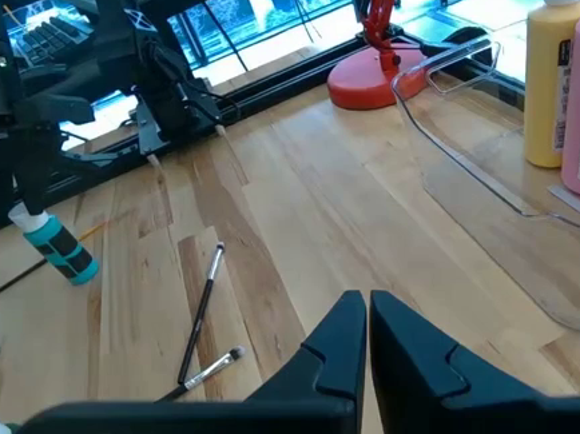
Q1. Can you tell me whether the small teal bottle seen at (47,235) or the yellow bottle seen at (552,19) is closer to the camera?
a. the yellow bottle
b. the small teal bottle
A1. a. the yellow bottle

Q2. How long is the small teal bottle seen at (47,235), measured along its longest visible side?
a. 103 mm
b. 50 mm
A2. a. 103 mm

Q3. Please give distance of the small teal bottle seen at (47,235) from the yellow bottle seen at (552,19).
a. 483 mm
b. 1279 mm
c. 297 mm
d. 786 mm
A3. a. 483 mm

